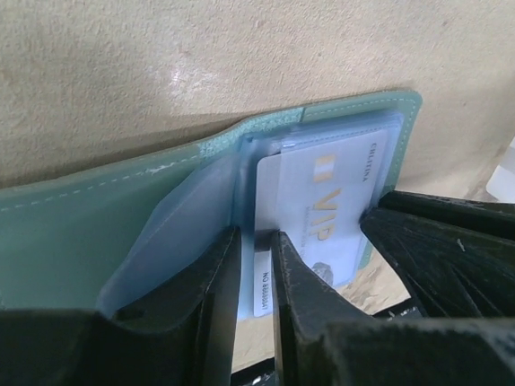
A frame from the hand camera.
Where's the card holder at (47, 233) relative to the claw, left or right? Left.
